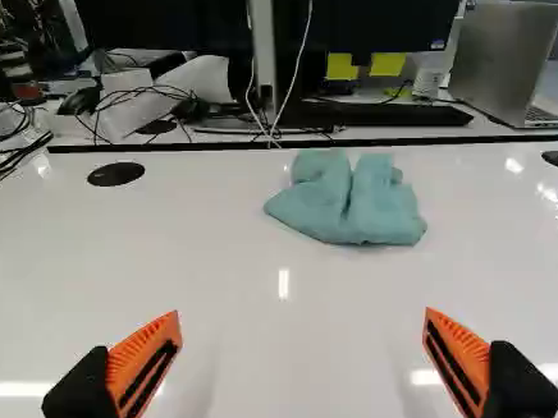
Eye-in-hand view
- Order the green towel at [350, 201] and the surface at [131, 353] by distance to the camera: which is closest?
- the surface at [131, 353]
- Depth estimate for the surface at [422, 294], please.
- 29.3 cm
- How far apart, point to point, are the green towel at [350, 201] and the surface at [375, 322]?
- 18.8 cm
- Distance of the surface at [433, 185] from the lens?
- 48.9 cm
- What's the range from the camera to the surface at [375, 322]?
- 26.7 cm
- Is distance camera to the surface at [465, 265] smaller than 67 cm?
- yes
